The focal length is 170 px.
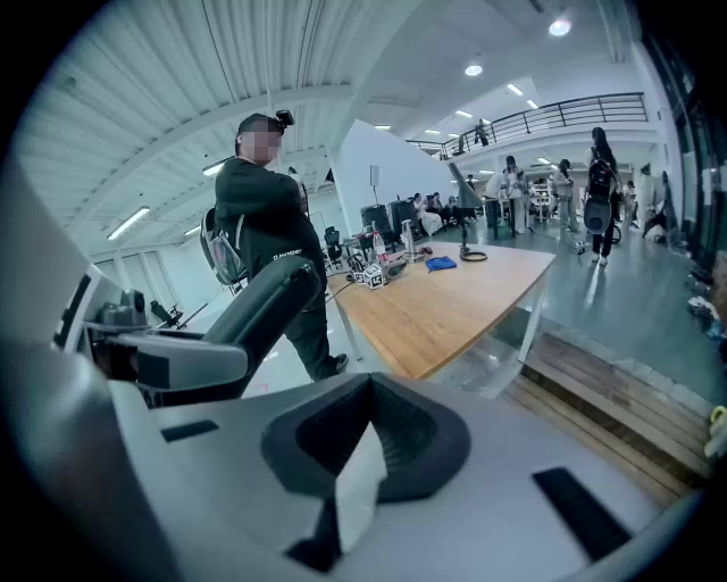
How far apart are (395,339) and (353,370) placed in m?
1.110

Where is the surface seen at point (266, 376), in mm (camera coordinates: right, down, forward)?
(-1027, 904, 1513)

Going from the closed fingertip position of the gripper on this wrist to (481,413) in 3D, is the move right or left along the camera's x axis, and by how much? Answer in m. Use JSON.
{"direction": "right", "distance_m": 0.048}

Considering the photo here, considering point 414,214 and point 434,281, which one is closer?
point 434,281

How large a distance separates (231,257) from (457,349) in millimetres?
906

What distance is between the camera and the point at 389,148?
3.447 meters

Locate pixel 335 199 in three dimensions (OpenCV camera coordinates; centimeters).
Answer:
(-94.6, -278.6, 493.8)

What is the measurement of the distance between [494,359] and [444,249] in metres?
0.893

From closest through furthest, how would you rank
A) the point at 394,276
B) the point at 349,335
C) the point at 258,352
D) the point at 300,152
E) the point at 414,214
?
the point at 258,352 < the point at 394,276 < the point at 349,335 < the point at 300,152 < the point at 414,214

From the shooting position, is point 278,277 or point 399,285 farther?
point 399,285

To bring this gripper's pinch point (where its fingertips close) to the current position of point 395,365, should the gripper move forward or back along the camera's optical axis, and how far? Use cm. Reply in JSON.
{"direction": "forward", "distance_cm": 25.7}

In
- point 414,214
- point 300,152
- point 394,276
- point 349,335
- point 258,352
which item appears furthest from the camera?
point 414,214

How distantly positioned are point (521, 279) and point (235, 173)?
114.6 cm

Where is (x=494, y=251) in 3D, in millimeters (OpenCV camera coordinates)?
(748, -218, 853)

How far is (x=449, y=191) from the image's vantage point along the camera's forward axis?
4.648 metres

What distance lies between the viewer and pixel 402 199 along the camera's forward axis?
405.0 centimetres

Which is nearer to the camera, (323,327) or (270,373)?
(323,327)

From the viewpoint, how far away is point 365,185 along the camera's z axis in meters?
3.436

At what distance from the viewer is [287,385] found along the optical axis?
4.493 feet

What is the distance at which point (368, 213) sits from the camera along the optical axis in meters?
3.586

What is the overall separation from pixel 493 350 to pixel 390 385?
147.4cm

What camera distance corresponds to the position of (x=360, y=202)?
3510mm

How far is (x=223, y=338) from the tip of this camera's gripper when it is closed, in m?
0.106

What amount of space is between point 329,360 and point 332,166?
3.819m

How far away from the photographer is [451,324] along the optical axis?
0.435 m

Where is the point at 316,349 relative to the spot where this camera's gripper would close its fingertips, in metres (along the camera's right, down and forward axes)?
(-0.255, 0.265, 0.750)

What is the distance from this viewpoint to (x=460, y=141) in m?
4.042
